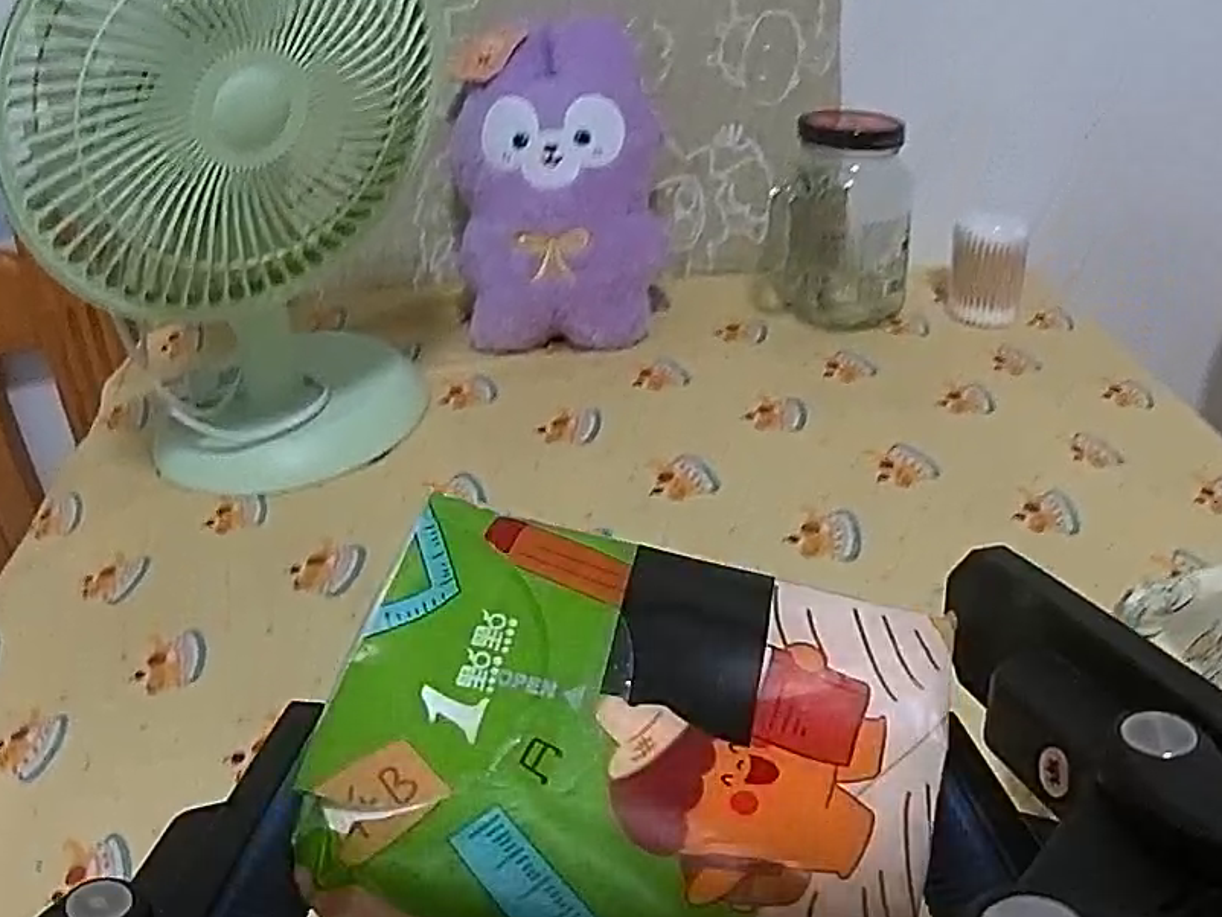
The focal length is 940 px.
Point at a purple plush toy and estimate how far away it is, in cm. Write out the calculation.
Location: (558, 139)
Edges: (459, 191), (652, 179)
Size in the image = √((652 − 459)² + (191 − 179)²) = 193 px
True size ≈ 12.5 cm
Distance from the camera = focal length × true size ÷ size in the image = 940 × 12.5 ÷ 193 = 60.9 cm
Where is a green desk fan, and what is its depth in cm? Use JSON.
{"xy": [211, 84], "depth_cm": 33.0}
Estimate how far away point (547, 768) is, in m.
0.096
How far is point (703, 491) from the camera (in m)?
0.466
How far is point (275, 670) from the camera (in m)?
0.368
